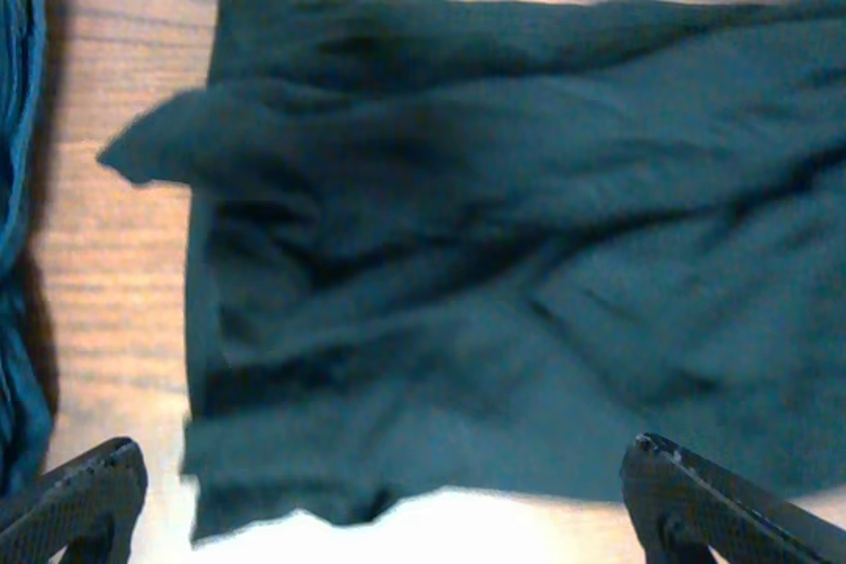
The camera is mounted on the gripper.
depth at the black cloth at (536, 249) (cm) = 27.0
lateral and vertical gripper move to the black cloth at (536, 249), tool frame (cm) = right by 8.0, down by 3.1
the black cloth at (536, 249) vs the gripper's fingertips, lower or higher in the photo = higher
